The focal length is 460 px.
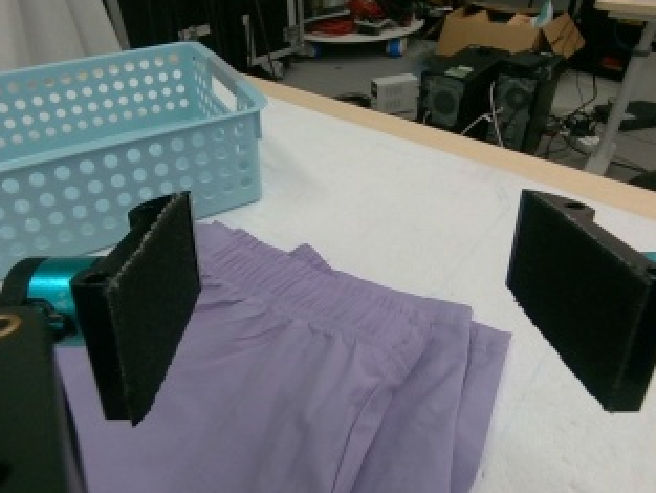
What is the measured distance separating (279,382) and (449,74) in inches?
58.46

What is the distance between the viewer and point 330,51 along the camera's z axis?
2826 mm

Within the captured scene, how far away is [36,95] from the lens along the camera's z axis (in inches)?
16.88

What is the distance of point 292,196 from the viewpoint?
1.272ft

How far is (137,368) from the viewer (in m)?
0.08

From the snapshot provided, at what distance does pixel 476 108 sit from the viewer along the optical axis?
159.7 centimetres

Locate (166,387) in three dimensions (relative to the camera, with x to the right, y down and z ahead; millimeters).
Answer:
(-81, 71, 227)

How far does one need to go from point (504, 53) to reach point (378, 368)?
5.702 feet

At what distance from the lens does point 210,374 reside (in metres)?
0.23

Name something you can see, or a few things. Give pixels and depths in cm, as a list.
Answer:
- basket (53, 141): 45.7 cm
- garment (315, 382): 22.9 cm

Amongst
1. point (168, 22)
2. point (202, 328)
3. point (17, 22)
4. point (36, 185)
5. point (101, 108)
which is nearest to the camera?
point (202, 328)

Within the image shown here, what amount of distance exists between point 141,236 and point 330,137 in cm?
40.6

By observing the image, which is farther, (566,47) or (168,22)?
(566,47)

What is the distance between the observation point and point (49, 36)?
1.38 meters

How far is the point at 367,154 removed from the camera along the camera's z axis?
1.449 ft

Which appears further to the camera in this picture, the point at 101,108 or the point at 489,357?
the point at 101,108

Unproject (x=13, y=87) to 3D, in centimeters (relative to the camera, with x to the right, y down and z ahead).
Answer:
(-29.4, -14.9, 41.6)
